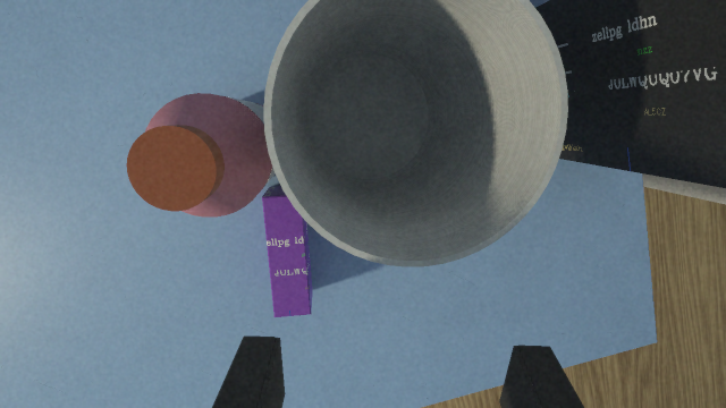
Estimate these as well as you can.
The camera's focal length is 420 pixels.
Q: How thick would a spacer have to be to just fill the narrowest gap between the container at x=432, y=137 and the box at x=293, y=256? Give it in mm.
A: 18 millimetres
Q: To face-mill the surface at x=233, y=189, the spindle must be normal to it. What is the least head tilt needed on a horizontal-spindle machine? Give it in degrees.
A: 27°
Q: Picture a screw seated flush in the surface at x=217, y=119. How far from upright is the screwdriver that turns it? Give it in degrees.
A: 63°
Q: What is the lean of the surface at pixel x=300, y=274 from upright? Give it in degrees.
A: 90°
